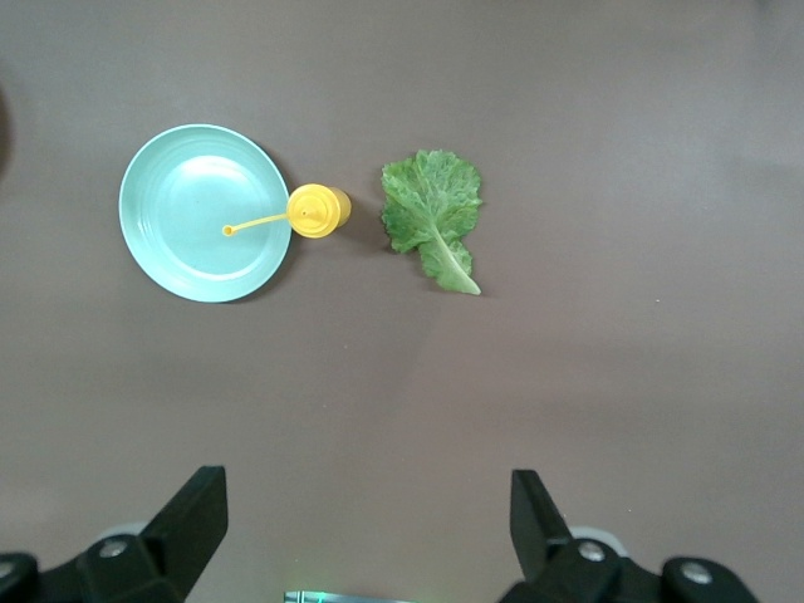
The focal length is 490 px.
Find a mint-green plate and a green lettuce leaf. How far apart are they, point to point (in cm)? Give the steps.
Mint-green plate: at (199, 179), depth ~ 55.8 cm
Green lettuce leaf: at (431, 187), depth ~ 54.5 cm
Gap across the image ~ 26.8 cm
Depth gap = 55.8 - 54.5 = 1.3 cm
Distance = sqrt(gap across the image**2 + depth gap**2) = sqrt(26.8**2 + 1.3**2) = 26.8 cm
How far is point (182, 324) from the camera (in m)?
0.60
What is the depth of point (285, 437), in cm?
62.5
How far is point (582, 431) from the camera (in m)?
0.61
